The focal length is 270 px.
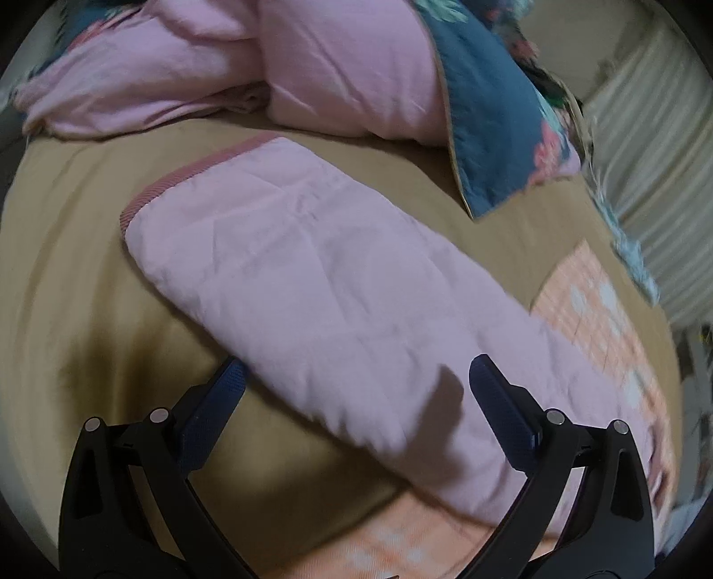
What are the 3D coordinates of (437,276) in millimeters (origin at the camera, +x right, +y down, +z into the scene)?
(49, -5, 162)

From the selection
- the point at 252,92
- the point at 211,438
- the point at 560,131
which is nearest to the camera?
the point at 211,438

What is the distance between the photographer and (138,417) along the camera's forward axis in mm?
86

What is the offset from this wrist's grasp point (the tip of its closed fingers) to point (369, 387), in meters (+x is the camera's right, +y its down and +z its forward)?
(0.006, 0.010, -0.018)

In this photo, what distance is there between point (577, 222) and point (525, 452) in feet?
2.25

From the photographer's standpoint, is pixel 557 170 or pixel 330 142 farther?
pixel 557 170

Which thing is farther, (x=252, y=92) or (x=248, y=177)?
(x=252, y=92)

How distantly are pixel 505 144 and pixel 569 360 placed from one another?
238 mm

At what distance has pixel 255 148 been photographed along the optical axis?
0.559ft

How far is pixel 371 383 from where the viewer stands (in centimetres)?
11.4

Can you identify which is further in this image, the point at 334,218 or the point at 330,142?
the point at 330,142

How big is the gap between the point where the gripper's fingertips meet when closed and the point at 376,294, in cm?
3.2

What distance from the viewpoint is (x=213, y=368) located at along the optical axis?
0.12m

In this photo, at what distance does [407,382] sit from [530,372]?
0.11 metres

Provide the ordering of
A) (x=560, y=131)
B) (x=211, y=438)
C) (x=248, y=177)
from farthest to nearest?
(x=560, y=131) > (x=248, y=177) > (x=211, y=438)

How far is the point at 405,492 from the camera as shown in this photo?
0.11m

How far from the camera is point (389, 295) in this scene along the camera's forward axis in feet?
0.46

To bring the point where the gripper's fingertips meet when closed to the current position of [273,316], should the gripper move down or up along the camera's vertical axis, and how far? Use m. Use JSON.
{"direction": "up", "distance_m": 0.021}

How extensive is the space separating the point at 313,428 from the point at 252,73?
0.31 m

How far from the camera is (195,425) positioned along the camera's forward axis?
0.213 ft

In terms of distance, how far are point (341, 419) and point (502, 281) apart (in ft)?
0.72

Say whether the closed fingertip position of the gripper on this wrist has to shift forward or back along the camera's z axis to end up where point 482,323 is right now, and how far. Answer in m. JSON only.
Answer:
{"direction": "forward", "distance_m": 0.028}

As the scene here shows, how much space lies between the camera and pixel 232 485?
89 millimetres

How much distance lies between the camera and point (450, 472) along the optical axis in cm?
10.3

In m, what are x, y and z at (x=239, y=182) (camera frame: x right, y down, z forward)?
(-0.071, -0.062, 0.150)

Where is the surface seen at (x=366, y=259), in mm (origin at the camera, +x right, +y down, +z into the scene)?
(6, -13, 148)
